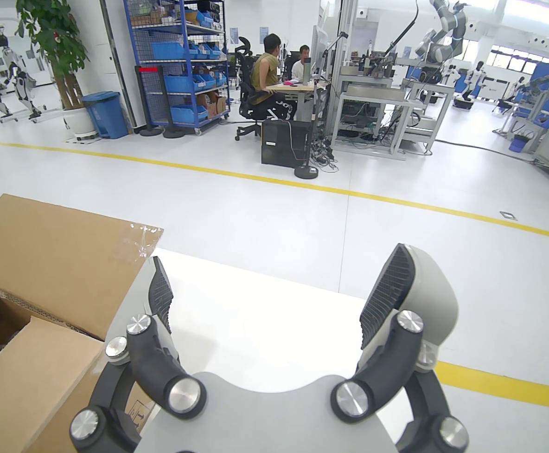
Find the distance between the box near (47, 258) and the camera.
[A] 0.23 metres [B] 0.13 metres
=> A
From the camera, how far is the spot at (507, 384)?
[A] 0.61 metres [B] 0.87 metres
=> B
please estimate depth for the spot at (242, 399)
[A] 0.02 metres [B] 0.06 metres [C] 0.03 metres [D] 0.10 metres
=> B
Report the depth value at the spot at (370, 184).
[A] 1.00 metres [B] 0.22 metres [C] 0.47 metres [D] 2.14 metres
=> D
Camera-wise, the spot at (243, 357) or the spot at (311, 242), which is closer?
[A] the spot at (311, 242) [B] the spot at (243, 357)
=> B
